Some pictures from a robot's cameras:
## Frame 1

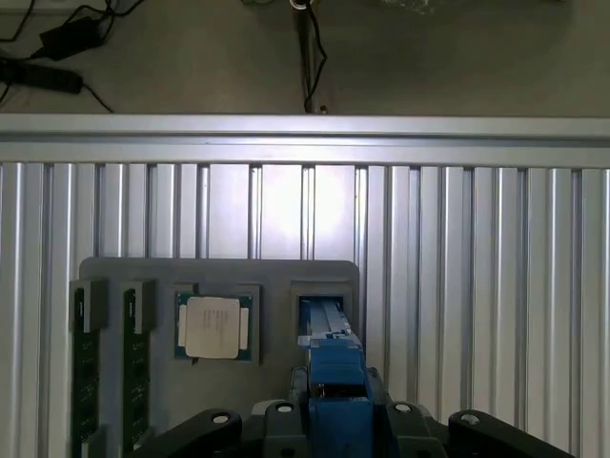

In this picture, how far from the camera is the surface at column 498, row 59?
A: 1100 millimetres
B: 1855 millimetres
A
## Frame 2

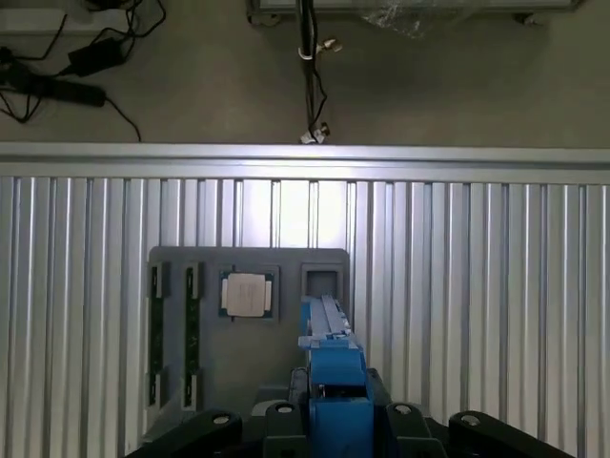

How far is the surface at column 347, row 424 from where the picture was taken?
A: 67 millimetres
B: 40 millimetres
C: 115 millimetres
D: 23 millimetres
C
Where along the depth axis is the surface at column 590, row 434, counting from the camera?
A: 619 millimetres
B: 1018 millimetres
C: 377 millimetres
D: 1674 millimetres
C
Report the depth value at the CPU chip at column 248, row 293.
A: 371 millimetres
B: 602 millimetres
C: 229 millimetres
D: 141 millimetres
A
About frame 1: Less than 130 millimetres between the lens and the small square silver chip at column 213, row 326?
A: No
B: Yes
A
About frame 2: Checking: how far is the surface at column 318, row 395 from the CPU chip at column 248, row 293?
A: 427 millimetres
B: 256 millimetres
B
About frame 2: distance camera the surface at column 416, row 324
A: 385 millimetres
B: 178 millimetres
A
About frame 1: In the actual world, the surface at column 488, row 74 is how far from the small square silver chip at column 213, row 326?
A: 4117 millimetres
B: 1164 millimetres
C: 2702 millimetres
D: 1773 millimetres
B
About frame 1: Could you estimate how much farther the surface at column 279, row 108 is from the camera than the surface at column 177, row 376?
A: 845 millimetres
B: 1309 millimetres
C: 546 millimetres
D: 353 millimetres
A
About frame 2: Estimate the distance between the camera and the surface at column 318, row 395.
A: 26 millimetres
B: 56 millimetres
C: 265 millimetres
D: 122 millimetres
D
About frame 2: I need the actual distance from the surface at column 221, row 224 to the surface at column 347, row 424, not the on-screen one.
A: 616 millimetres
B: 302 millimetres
B
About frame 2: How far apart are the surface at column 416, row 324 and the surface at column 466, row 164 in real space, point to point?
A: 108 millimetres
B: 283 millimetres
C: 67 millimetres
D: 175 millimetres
D
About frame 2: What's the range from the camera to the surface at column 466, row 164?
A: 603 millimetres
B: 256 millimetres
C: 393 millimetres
C
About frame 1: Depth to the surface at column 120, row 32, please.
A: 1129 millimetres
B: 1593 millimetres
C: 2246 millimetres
A
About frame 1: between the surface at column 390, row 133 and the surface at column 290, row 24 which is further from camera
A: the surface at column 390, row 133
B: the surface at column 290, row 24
B
